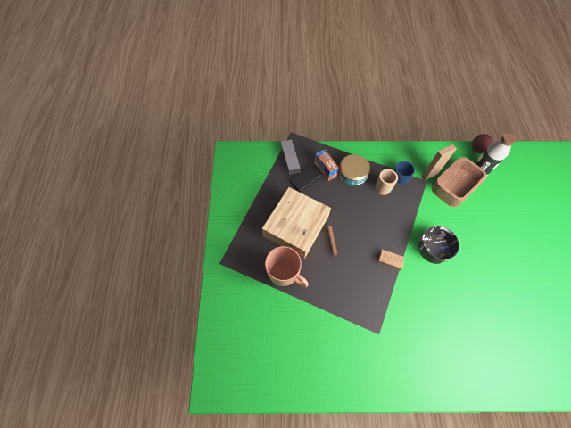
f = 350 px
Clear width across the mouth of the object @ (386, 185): 4 centimeters
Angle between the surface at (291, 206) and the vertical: 89°
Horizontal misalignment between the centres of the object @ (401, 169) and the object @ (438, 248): 23 centimeters
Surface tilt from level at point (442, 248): 0°
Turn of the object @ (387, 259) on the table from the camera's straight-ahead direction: 70°
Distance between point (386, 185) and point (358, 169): 9 centimeters
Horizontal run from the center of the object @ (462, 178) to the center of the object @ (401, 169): 15 centimeters
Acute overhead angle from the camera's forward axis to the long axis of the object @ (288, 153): 14°
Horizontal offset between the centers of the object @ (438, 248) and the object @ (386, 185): 21 centimeters
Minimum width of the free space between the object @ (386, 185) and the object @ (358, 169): 3 centimeters
